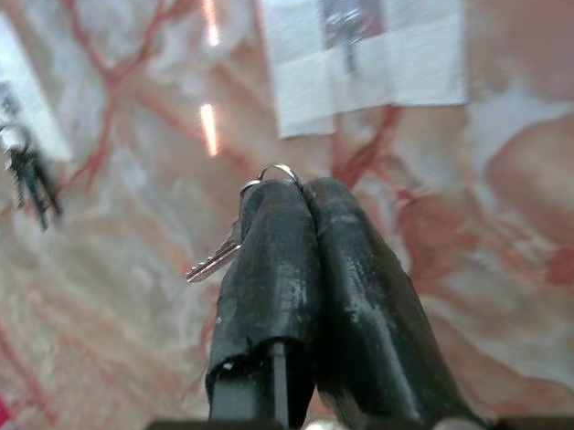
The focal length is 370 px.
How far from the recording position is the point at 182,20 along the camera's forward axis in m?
0.217

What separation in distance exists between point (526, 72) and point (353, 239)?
0.152 meters

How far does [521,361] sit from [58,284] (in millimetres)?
443

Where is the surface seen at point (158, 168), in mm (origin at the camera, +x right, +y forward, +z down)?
(-97, 274, -35)

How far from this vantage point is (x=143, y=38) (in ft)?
0.763

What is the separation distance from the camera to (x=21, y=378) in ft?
1.945

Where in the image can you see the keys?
(236, 234)

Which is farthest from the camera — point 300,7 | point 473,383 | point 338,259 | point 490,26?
point 473,383

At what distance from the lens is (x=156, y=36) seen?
0.228m

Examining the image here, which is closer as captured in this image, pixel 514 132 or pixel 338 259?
pixel 338 259

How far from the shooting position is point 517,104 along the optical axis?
16.8cm

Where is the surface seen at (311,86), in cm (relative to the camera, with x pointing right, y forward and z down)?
(1.3, 20.3, -7.2)

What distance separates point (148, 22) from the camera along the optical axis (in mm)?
226

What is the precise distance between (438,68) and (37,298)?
1.637 ft

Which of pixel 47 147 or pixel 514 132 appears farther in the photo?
pixel 47 147

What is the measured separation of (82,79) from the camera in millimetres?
266

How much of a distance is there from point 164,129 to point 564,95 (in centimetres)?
23.1

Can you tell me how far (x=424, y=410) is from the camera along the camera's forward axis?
5.6cm
